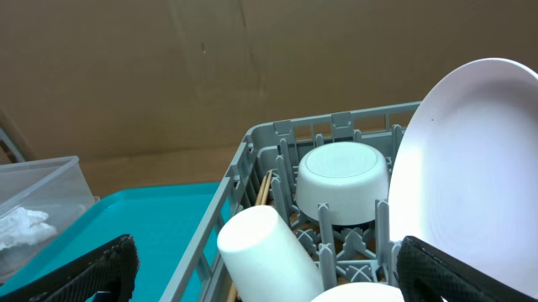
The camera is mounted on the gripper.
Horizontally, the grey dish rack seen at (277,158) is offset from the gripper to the right.
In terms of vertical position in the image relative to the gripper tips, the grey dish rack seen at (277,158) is further up.
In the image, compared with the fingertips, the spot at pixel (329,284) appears lower.
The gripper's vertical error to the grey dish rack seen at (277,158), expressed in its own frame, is 98 mm down.
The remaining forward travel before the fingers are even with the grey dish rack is 268 mm.
